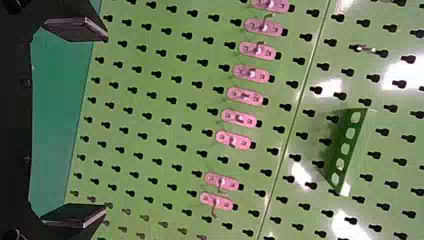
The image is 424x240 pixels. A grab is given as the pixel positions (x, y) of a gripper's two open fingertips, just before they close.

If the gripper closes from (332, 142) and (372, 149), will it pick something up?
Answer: Yes

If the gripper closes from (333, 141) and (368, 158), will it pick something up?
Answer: Yes

